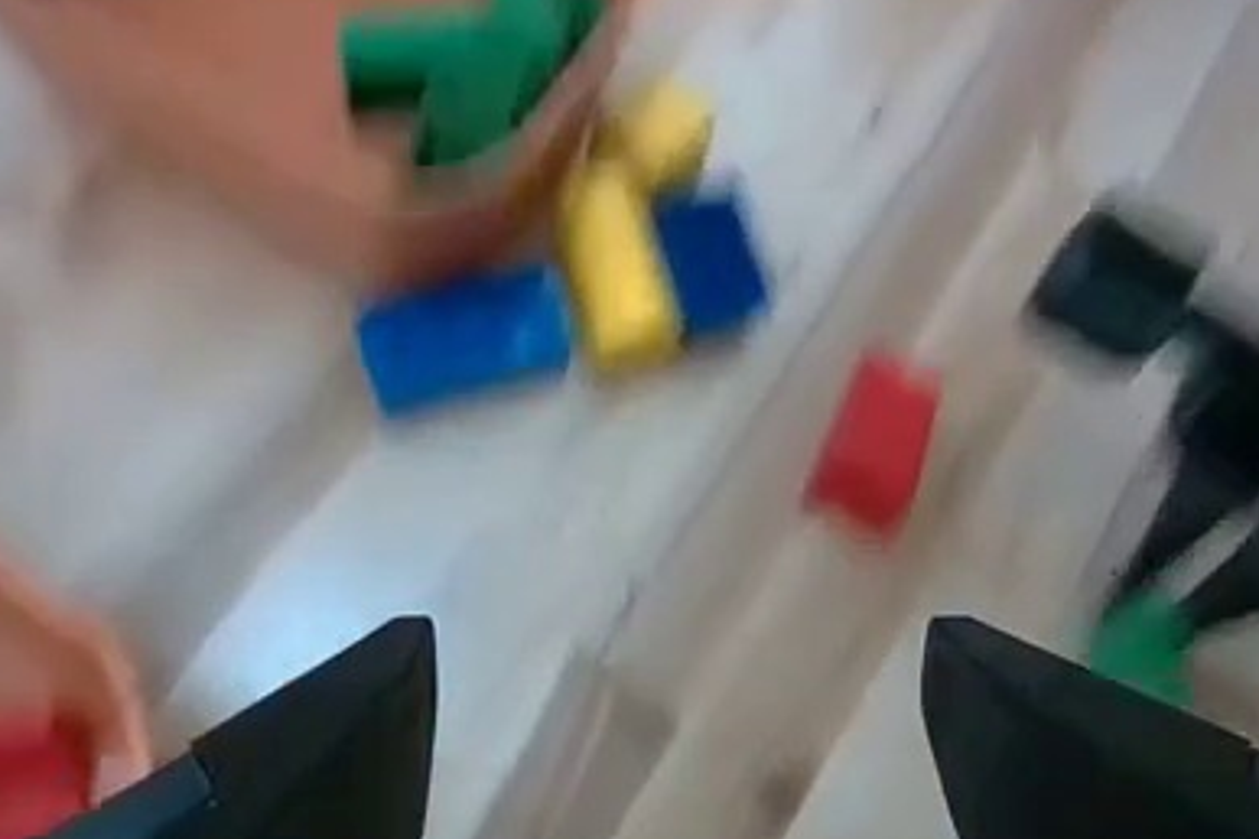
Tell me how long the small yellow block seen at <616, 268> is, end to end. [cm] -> close to 6.7 cm
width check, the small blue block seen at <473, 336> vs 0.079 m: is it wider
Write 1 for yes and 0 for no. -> 0
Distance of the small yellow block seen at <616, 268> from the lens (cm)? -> Its depth is about 33.4 cm.
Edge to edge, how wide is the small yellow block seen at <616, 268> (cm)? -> Looks like 3.0 cm.
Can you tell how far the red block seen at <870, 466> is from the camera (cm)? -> It's 32.9 cm away.
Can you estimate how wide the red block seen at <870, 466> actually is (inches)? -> Maybe 1.2 in.
